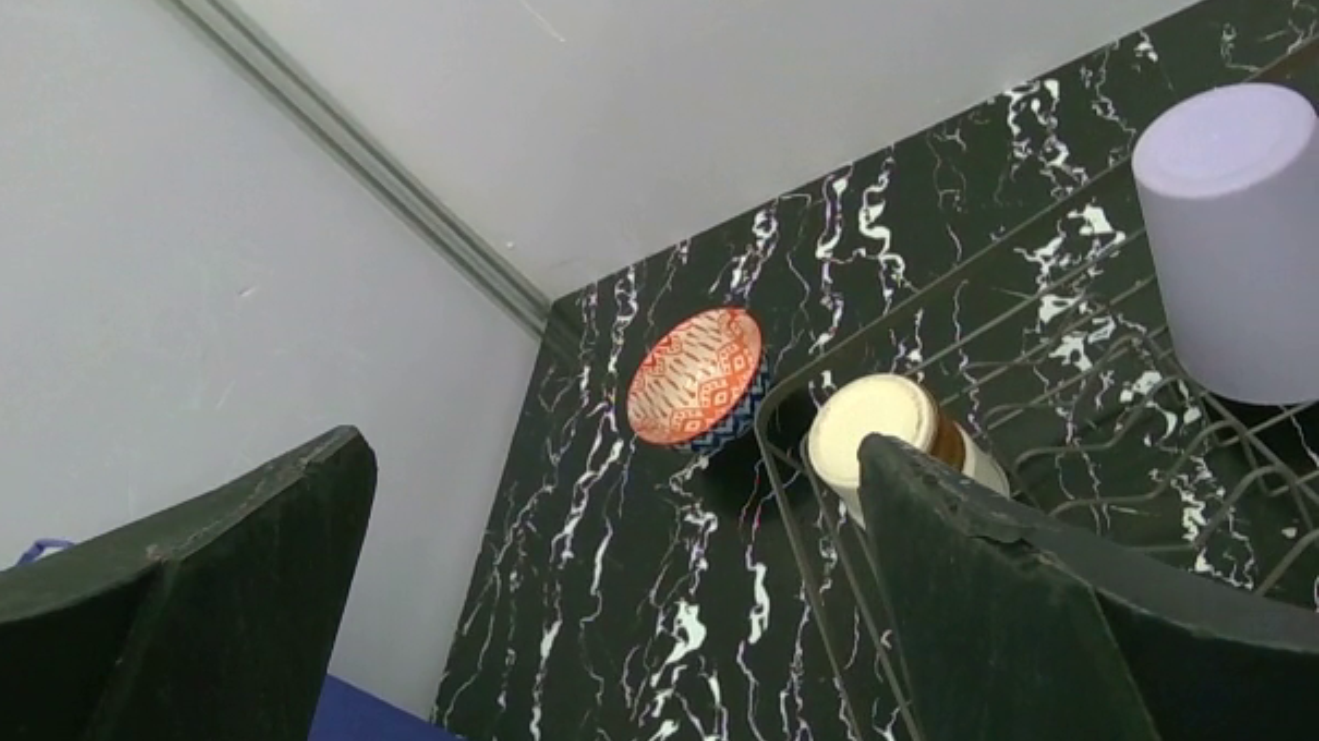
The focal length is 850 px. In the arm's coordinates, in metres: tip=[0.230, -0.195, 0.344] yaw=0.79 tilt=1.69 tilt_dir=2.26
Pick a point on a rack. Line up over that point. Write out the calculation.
Rack: at (1060, 371)
Spot straight below the gripper: below the image
Error right in the image ≈ 0.074 m
Error up in the image ≈ 0.256 m
Image right, in the arm's axes = (cos(yaw), sin(yaw)) = (cos(0.79), sin(0.79)) = (0.704, 0.710)
Image up, in the arm's axes = (-sin(yaw), cos(yaw)) = (-0.710, 0.704)
Move = error right × image right + error up × image up = 0.074 × (0.704, 0.710) + 0.256 × (-0.710, 0.704) = (-0.130, 0.233) m
New position = tip + move = (0.230, -0.195) + (-0.130, 0.233) = (0.100, 0.038) m
Distance to move = √((-0.130)² + 0.233²) = 0.267 m
Lined up already (within 0.02 m)? 0.267 ≥ 0.02, so no
